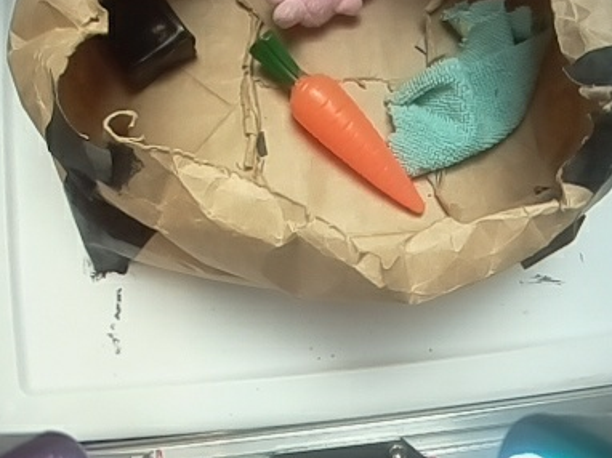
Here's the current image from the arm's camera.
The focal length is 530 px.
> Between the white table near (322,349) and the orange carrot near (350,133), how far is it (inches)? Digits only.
4.6
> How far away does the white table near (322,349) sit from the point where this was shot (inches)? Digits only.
11.2
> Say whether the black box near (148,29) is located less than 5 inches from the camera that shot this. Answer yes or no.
No
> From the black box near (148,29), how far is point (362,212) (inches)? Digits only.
6.0
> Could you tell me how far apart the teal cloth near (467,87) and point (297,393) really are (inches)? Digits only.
7.4
